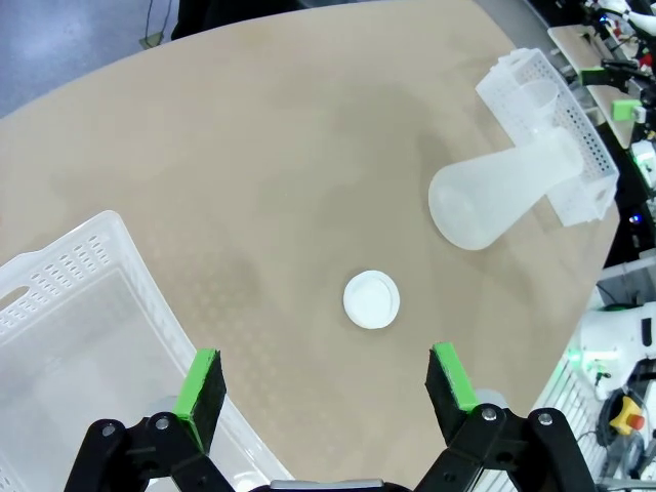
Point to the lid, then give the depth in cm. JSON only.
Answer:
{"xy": [371, 299], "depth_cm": 33.7}

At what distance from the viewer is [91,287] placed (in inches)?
9.68

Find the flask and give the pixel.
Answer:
(500, 196)

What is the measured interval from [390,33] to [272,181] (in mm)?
328

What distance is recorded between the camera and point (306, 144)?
36.2 cm

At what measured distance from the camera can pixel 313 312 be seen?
0.318 metres

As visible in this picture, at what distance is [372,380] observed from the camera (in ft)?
1.056

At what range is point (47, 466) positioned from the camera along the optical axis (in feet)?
0.632

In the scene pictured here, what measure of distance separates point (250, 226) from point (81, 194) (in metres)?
0.152

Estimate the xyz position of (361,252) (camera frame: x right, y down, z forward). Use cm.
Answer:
(3.4, 0.0, 35.3)

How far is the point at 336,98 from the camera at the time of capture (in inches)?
15.58

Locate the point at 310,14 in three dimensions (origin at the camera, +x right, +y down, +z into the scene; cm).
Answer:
(-2.1, -31.7, 42.5)

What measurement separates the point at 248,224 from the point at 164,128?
121mm

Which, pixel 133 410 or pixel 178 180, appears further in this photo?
pixel 178 180

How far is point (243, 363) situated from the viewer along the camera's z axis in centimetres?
28.3

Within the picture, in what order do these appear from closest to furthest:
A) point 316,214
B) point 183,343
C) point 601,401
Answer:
point 183,343
point 316,214
point 601,401

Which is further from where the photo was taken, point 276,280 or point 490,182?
point 490,182

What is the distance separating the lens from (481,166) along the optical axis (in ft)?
1.148

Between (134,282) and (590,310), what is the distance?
872mm
